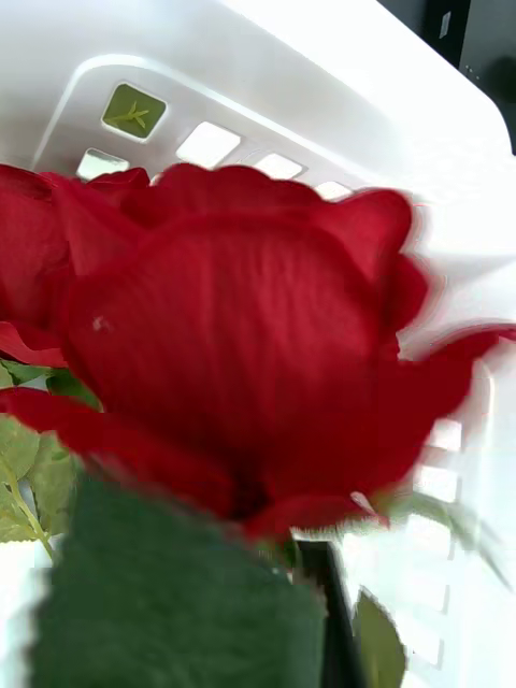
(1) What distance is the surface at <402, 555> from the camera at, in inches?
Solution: 8.4
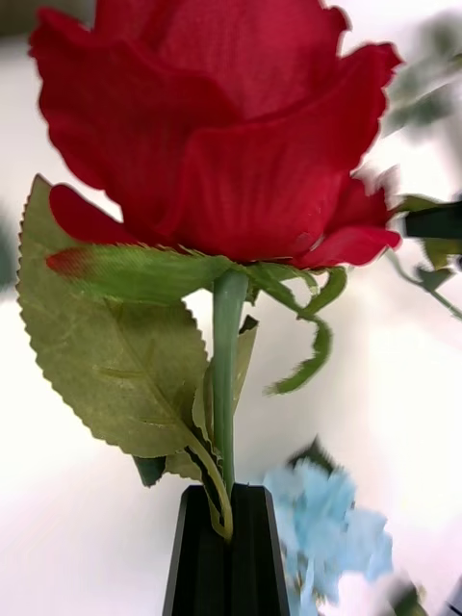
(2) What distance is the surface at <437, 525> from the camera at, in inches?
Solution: 18.2
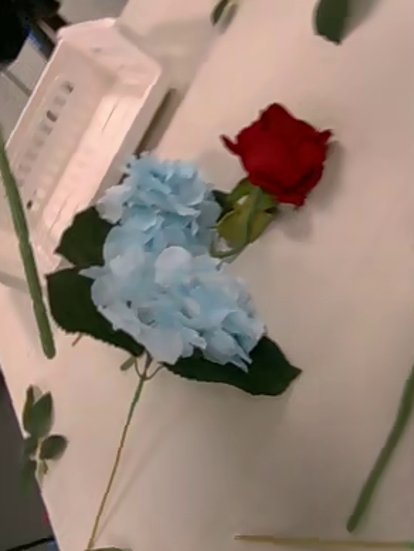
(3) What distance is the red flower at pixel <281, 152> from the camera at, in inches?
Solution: 16.8
